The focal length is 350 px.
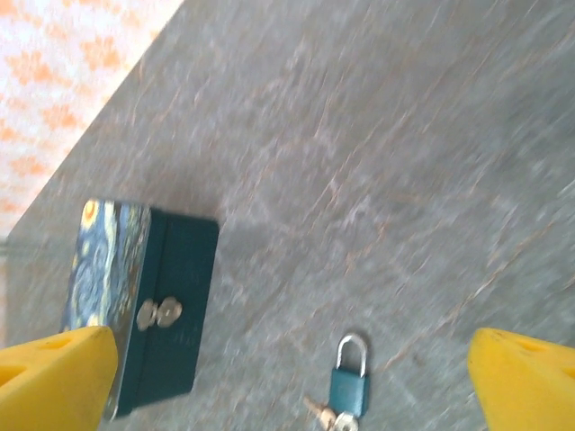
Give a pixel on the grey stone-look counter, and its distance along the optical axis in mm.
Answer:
(360,179), 252 mm

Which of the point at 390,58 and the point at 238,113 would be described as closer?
the point at 390,58

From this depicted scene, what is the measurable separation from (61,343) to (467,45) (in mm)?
256

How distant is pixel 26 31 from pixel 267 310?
462 millimetres

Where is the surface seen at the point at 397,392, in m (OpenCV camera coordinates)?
(0.068, 0.109, 0.216)

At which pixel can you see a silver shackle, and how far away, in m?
[363,359], 0.230 m

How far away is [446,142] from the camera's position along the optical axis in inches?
8.58

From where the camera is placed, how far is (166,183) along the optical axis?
0.407 metres

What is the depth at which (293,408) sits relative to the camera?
25.9 cm

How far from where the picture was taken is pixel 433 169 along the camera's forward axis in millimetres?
221

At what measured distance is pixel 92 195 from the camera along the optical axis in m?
0.527

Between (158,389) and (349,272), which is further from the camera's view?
(158,389)

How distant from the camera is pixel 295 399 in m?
0.260

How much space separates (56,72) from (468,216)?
1.832ft

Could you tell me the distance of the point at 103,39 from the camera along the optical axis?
47.2 centimetres

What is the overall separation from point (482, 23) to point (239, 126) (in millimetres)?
213

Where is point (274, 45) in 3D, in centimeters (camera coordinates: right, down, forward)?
(-1.2, -16.0, 32.7)

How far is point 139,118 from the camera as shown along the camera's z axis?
0.472 meters
